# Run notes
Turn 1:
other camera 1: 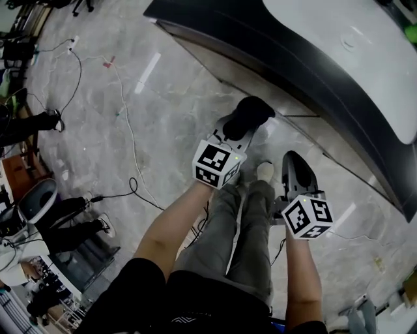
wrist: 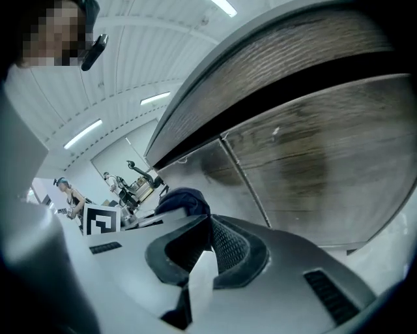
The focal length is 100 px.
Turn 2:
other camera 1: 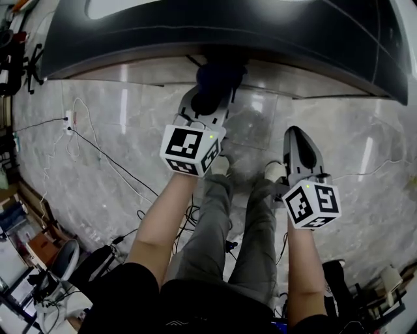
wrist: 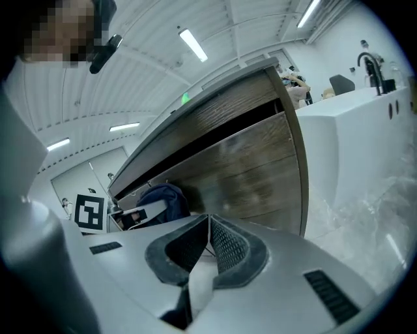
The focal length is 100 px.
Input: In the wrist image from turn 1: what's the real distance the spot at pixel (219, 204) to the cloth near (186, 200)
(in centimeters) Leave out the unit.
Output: 12.8
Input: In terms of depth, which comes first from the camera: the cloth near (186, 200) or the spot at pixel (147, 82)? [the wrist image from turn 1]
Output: cloth near (186, 200)
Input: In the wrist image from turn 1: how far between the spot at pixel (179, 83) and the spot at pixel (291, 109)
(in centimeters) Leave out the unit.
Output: 423.7
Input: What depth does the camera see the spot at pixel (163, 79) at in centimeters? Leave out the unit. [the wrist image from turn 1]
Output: 239.8
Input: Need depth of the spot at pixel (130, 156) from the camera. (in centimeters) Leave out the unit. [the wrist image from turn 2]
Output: 24.4
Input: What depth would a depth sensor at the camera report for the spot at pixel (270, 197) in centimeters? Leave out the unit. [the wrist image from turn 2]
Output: 18.9
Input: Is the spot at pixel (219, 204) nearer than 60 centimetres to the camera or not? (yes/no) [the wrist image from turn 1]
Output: Yes.
